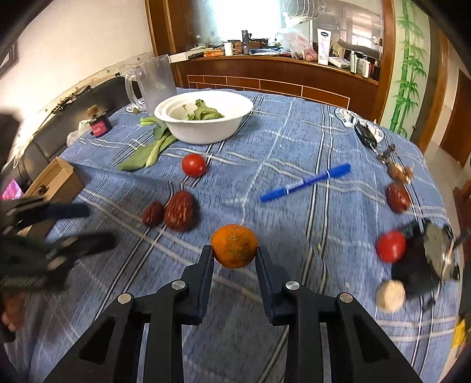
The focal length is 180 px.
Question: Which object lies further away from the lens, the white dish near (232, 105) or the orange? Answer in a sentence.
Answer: I think the white dish.

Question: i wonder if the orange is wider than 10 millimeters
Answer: Yes.

